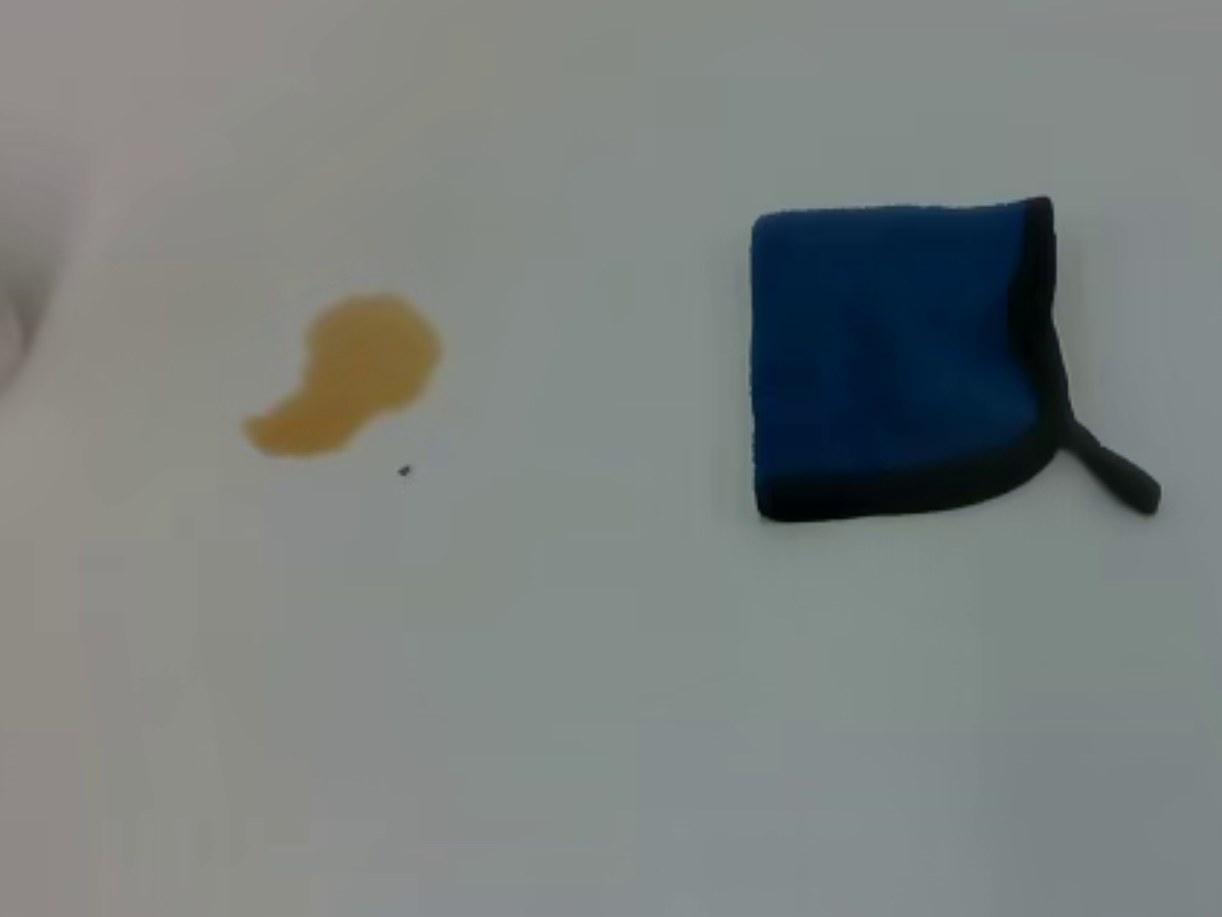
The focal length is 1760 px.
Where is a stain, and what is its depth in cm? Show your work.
Location: (372, 346)
Opposite edges: (248, 433), (424, 321)
Size in the image = √((424 − 248)² + (433 − 321)²) = 209 px
Real size ≈ 7.3 cm
Distance from the camera = focal length × real size / size in the image = 1760 × 7.3 / 209 = 61.5 cm
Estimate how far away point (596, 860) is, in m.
0.518
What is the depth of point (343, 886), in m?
0.518
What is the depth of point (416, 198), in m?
0.662
